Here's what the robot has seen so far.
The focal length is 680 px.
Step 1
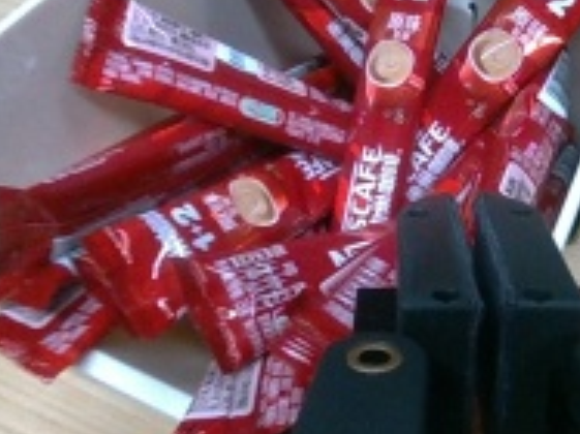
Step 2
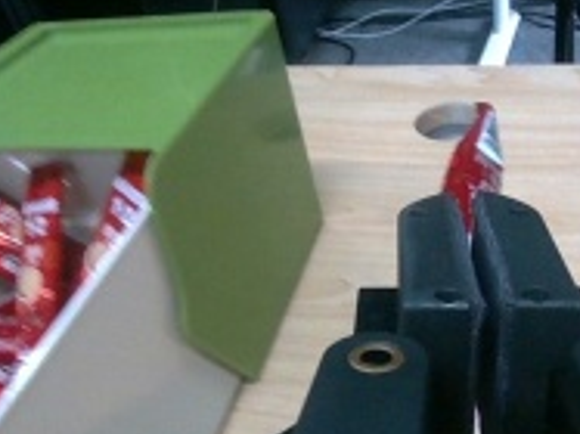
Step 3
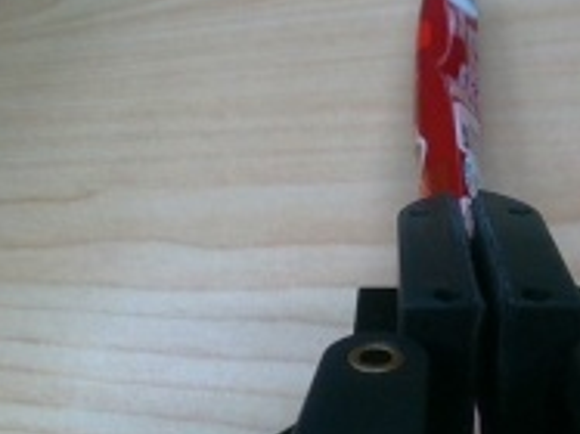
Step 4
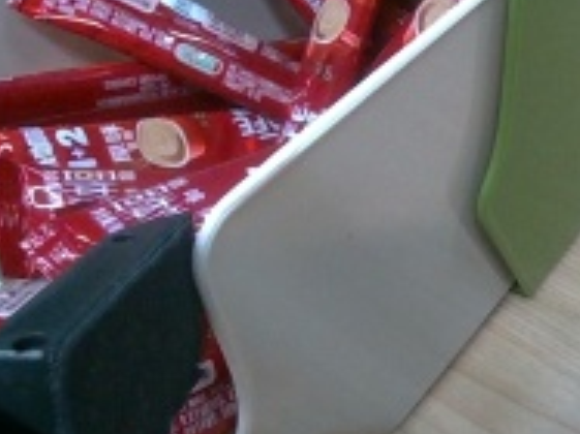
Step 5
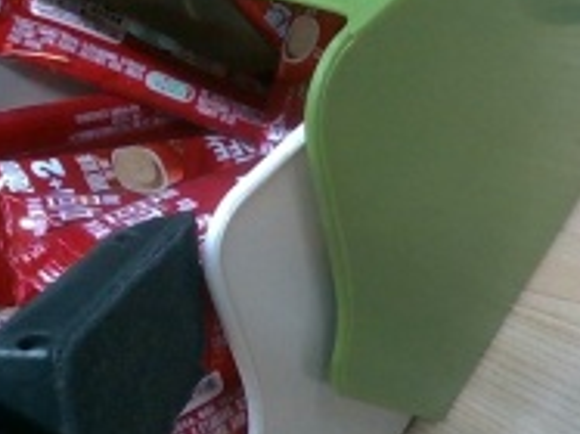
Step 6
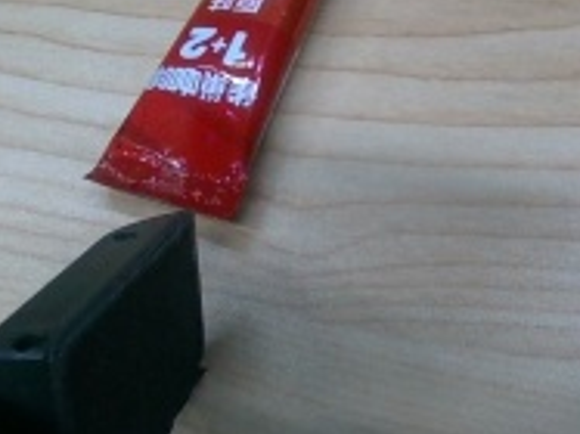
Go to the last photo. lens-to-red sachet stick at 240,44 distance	4.7 inches.
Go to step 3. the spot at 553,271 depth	3.2 inches.
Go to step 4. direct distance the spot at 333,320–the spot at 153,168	3.3 inches.
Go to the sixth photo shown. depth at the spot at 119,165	4.6 inches.
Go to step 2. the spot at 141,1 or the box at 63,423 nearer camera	The box at 63,423.
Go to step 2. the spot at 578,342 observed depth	2.8 inches.
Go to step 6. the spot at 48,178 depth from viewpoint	4.9 inches.
